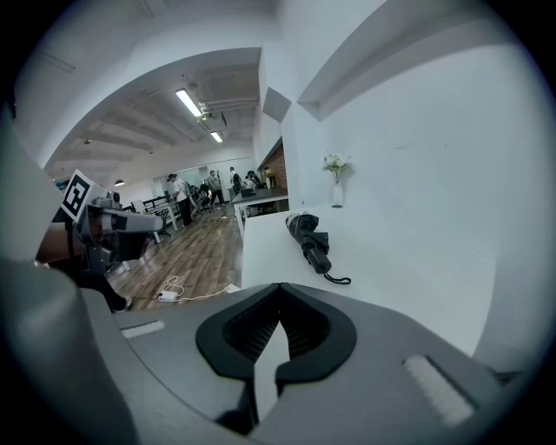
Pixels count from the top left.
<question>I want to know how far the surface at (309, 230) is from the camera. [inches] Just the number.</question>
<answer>14</answer>
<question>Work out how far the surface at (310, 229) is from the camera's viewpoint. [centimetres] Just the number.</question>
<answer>36</answer>
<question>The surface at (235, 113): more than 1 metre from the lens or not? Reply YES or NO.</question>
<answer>YES.</answer>
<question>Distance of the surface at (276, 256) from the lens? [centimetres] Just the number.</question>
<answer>34</answer>
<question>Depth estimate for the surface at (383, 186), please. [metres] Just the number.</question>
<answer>0.46</answer>
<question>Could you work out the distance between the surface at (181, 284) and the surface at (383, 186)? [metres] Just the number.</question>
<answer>2.01</answer>
